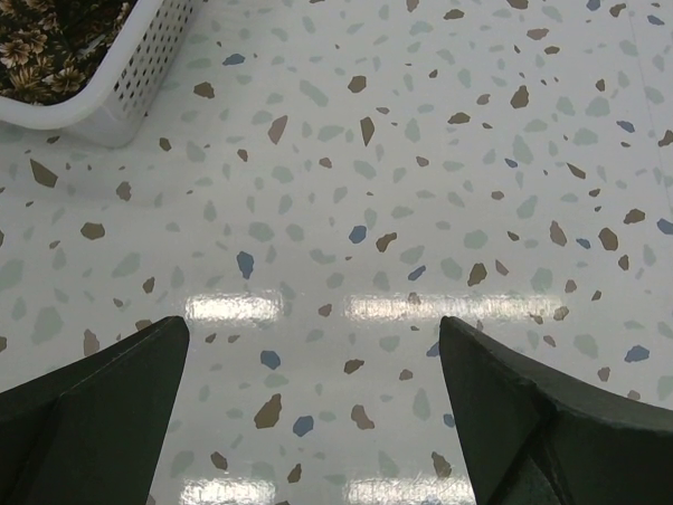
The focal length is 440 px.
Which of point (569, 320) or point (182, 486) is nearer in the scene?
point (182, 486)

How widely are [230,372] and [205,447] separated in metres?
0.052

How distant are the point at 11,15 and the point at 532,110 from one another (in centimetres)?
42.9

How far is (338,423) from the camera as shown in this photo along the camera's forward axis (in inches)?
11.88

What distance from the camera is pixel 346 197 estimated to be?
34.6 cm

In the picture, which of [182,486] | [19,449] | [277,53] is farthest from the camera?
[277,53]

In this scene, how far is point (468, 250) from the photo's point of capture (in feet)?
1.102

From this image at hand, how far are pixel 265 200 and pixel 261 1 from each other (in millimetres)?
196

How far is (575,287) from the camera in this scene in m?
0.329

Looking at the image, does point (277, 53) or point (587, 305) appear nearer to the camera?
point (587, 305)

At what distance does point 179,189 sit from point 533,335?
0.964ft

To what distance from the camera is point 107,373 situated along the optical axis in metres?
0.095

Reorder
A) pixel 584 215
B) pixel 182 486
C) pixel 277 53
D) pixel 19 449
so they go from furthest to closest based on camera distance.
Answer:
1. pixel 277 53
2. pixel 584 215
3. pixel 182 486
4. pixel 19 449

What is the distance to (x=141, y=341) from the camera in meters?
0.115

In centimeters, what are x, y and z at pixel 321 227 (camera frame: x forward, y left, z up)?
(33.9, 1.2, 2.0)

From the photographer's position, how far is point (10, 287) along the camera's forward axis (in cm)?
32.4

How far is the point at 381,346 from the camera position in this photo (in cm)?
31.6

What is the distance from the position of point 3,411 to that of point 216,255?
0.869 feet

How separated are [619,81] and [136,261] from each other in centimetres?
43.3

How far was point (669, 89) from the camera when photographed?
14.81 inches

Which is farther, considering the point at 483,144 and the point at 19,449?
the point at 483,144

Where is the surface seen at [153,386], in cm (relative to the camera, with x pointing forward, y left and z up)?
(11.9, 5.0, -3.7)

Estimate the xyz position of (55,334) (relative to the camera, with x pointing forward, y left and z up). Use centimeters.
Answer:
(31.5, 20.6, -6.0)
